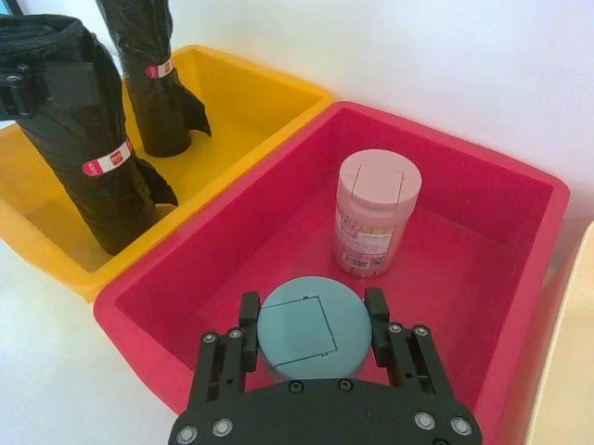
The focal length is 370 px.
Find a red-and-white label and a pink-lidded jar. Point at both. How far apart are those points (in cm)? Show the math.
Red-and-white label: pixel (96, 167), depth ≈ 20.8 cm
Pink-lidded jar: pixel (378, 181), depth ≈ 21.7 cm
Difference across the image ≈ 16.3 cm
Depth difference = 21.7 − 20.8 = 0.9 cm
Distance = √(difference across the image² + depth difference²) = √(16.3² + 0.9²) = 16.3 cm
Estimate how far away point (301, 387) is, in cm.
10.2
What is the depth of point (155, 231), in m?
0.207
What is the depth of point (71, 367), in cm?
22.8
